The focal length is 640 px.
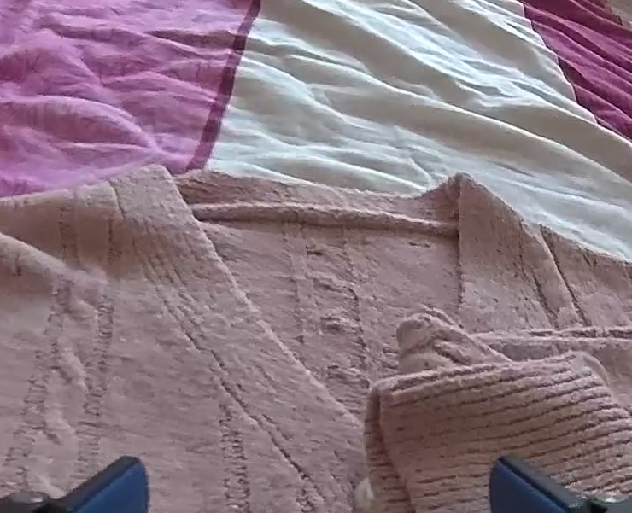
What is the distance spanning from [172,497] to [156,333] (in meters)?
0.07

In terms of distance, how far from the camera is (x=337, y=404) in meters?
0.22

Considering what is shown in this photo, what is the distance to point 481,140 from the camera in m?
0.40

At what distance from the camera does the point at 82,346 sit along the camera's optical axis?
220 mm

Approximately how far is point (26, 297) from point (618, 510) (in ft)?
0.72

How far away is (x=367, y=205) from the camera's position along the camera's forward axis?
1.048 feet

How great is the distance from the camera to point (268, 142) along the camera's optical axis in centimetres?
36.0

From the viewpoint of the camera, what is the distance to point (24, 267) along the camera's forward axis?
237 millimetres

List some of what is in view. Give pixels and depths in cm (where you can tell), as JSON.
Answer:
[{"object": "small white button", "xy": [366, 494]}, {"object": "bed", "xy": [396, 67], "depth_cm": 46.1}]

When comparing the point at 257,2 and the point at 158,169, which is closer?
the point at 158,169

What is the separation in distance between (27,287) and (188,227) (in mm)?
73

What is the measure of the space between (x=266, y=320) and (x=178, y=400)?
53 millimetres

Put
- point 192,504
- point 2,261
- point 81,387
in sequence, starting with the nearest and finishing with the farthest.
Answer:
1. point 192,504
2. point 81,387
3. point 2,261

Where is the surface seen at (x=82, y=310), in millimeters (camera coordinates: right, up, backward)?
(-90, -20, -233)

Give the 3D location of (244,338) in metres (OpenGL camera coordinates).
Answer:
(-0.027, -0.030, -0.236)

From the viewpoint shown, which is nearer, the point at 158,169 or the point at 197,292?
the point at 197,292

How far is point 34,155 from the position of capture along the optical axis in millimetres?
315

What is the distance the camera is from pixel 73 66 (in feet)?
1.27
